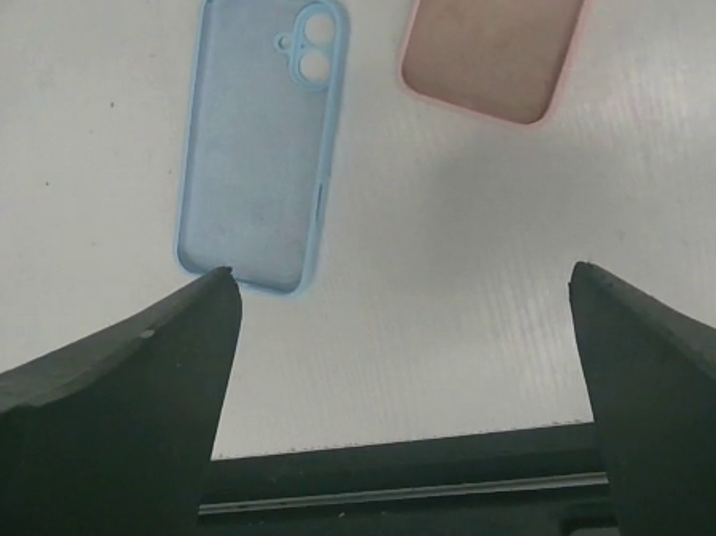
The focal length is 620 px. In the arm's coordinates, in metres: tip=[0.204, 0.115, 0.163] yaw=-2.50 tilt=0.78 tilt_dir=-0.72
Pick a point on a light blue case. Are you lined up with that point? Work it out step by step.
Light blue case: pixel (265, 106)
Going straight down, the gripper lands at: (475, 204)
Gap right in the image ~ -0.105 m
Gap up in the image ~ 0.048 m
Image right, in the arm's axes = (cos(yaw), sin(yaw)) = (cos(-2.50), sin(-2.50)) = (-0.801, -0.598)
Image up, in the arm's axes = (-sin(yaw), cos(yaw)) = (0.598, -0.801)
Move = gap right * image right + gap up * image up = -0.105 * (-0.801, -0.598) + 0.048 * (0.598, -0.801) = (0.113, 0.024) m
Target = tip + move = (0.204, 0.115) + (0.113, 0.024) = (0.317, 0.139) m
Distance to move = sqrt(0.113**2 + 0.024**2) = 0.116 m
Lined up (within 0.02 m)? 0.116 >= 0.02, so no
